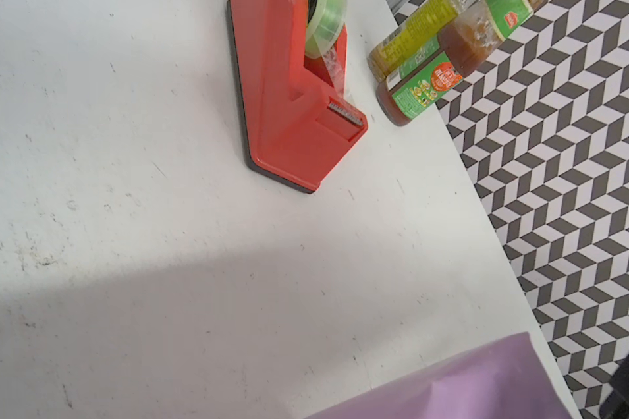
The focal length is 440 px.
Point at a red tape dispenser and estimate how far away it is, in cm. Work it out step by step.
Pixel: (286, 7)
Endpoints: (236, 72), (345, 54)
Apparent size = √((345 − 236)² + (72 − 54)²) = 110 px
Actual size ≈ 7.9 cm
Distance from the camera = focal length × actual size / apparent size = 440 × 7.9 / 110 = 31.6 cm
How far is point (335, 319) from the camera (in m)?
0.310
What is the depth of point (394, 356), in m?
0.342
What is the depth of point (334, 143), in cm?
29.2
